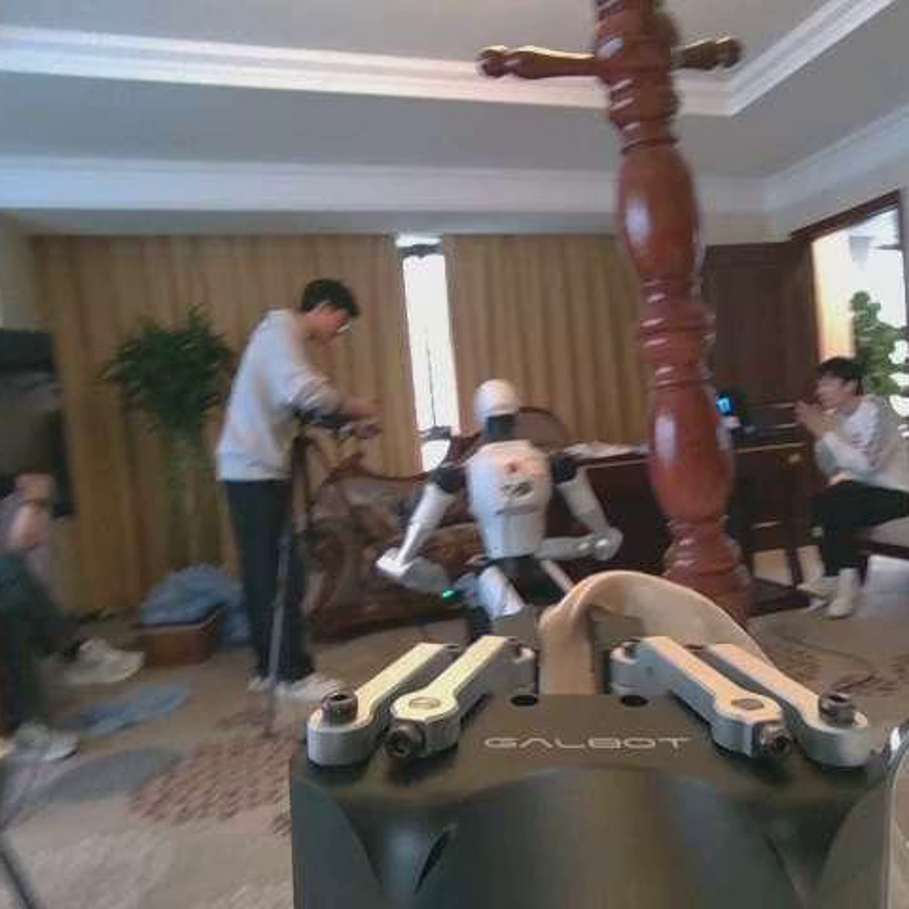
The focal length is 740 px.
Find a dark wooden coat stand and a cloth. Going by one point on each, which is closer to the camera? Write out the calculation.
Dark wooden coat stand: at (637, 55), depth ≈ 70.5 cm
Cloth: at (279, 383), depth ≈ 272.4 cm
Depths: 70.5 < 272.4
Answer: dark wooden coat stand
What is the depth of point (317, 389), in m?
2.705
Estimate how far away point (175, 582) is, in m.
3.552
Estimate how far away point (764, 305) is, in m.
4.746
